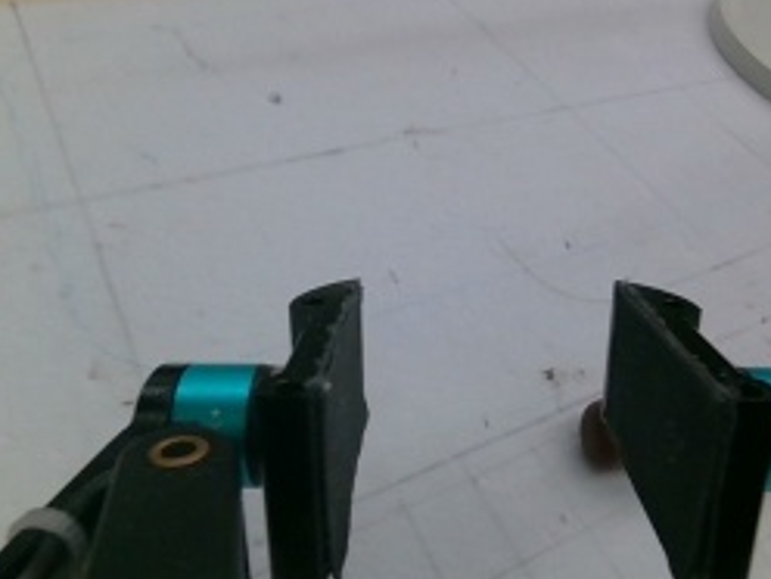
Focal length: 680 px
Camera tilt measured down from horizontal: 48°
